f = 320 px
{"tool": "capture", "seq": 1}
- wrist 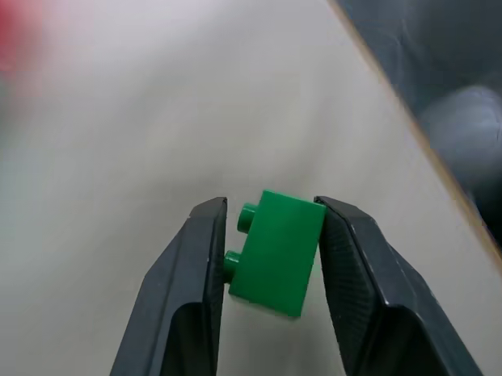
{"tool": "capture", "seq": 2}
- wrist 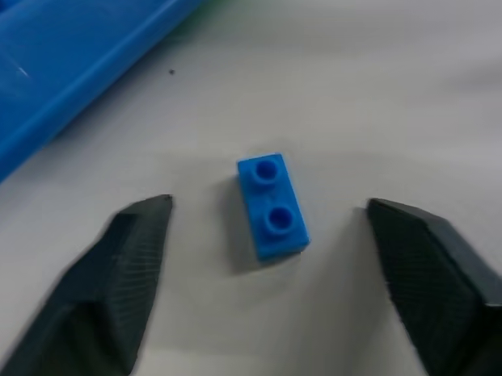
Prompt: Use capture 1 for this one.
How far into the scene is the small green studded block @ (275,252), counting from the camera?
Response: approximately 8.3 cm

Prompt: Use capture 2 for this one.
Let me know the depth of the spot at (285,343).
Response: approximately 9.1 cm

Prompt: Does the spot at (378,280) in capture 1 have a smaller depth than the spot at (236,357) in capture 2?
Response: yes

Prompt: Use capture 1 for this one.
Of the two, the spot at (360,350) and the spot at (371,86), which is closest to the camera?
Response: the spot at (360,350)

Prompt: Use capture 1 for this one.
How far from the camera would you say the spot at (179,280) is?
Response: approximately 6.2 cm

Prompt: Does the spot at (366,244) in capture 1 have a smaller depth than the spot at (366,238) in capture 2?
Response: yes

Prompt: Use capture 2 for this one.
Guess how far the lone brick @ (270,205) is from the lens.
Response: approximately 9.8 cm

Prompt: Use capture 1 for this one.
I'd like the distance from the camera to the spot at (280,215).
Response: approximately 8.6 cm

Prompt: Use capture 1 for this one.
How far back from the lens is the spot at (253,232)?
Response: approximately 8.6 cm

